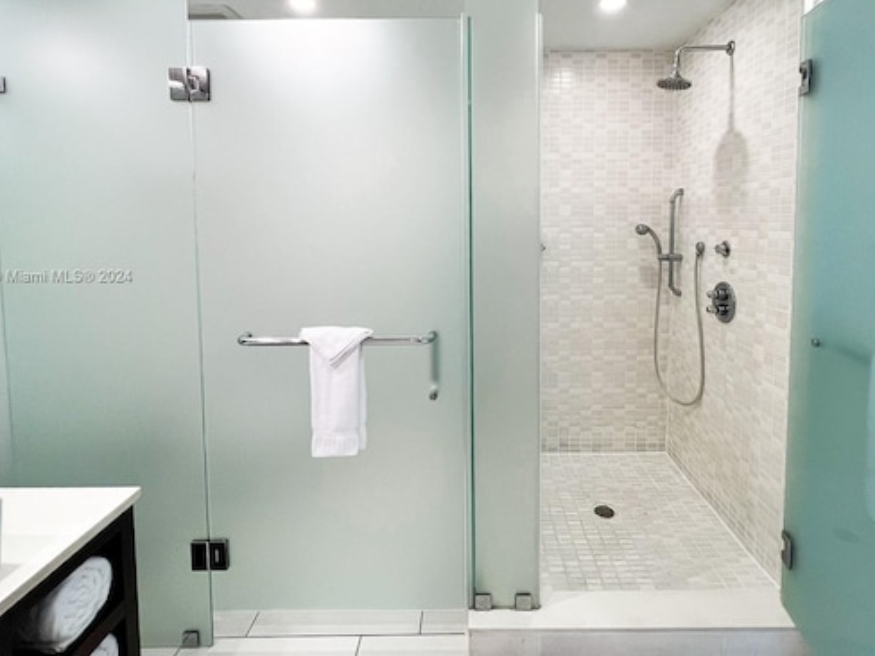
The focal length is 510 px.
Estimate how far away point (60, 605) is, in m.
1.068
